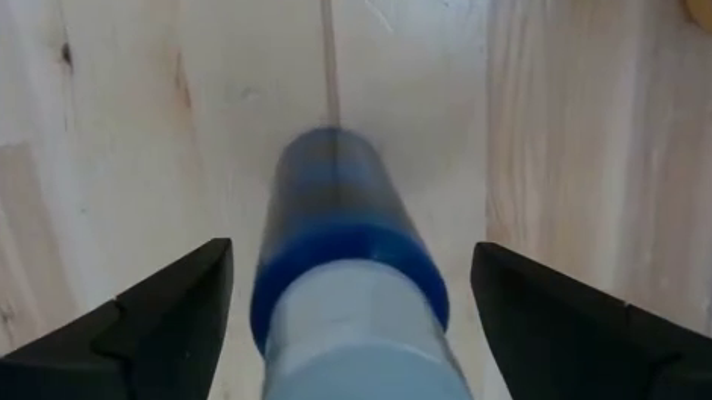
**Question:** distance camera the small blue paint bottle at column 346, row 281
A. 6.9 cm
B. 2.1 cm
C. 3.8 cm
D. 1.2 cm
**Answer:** A. 6.9 cm

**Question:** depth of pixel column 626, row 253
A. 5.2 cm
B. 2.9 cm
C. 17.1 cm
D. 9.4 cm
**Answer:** C. 17.1 cm

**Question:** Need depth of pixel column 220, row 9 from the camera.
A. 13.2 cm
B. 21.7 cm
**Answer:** A. 13.2 cm

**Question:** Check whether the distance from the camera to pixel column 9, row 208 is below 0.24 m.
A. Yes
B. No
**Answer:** A. Yes

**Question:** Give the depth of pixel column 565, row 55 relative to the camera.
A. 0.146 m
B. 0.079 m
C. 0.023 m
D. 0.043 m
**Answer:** A. 0.146 m

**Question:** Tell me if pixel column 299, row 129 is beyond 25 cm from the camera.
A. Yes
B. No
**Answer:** B. No

